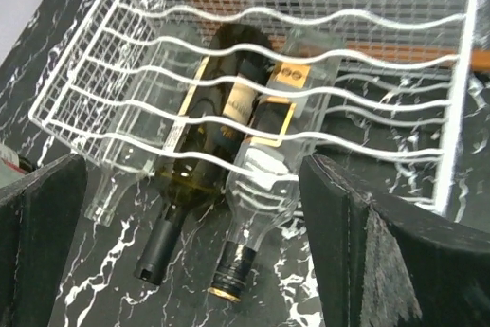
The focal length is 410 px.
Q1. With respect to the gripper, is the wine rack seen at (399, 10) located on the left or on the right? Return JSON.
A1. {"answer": "right"}

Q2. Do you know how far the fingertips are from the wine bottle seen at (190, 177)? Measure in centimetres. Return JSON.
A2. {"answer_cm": 26.4}

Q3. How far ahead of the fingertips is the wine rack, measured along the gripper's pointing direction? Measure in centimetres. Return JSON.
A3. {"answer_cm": 21.8}

